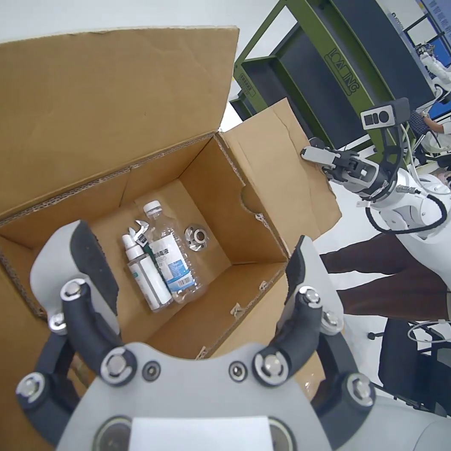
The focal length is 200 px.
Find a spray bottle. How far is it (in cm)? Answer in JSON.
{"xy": [142, 277], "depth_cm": 33.2}
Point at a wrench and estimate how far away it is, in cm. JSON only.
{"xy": [142, 238], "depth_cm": 37.0}
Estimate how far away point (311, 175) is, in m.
0.340
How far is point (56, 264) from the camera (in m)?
0.077
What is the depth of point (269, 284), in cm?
28.4
